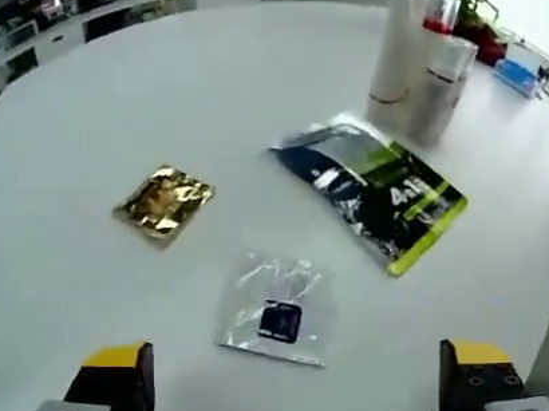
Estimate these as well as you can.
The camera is 15.5 centimetres above the table.
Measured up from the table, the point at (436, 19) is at 13.2 centimetres.
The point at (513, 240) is 0.0 centimetres above the table.
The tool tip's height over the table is 2.5 centimetres.
